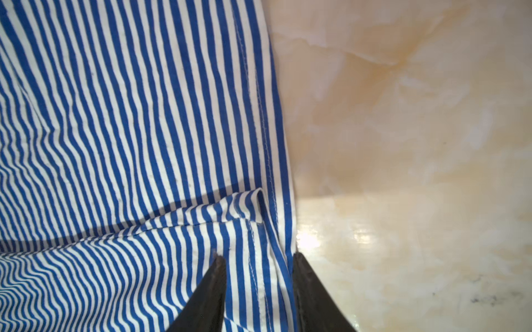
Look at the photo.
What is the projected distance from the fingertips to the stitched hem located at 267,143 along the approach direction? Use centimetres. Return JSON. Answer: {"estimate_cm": 4.7}
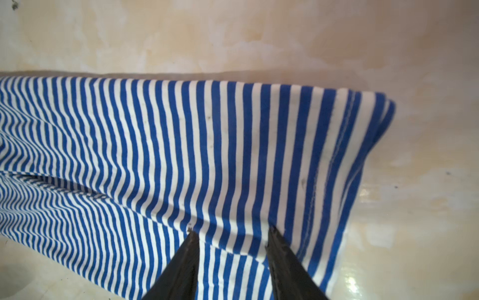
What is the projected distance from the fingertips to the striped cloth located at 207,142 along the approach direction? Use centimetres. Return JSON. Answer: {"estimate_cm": 3.4}
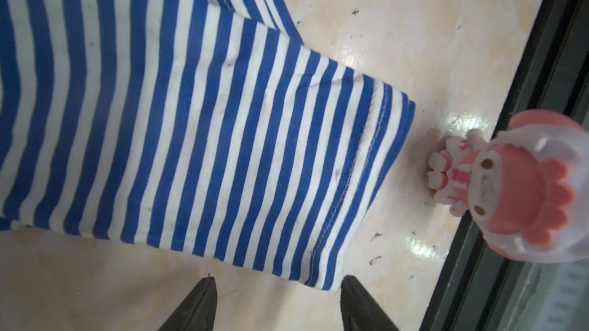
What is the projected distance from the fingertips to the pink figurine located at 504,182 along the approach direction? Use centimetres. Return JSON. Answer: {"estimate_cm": 1.6}
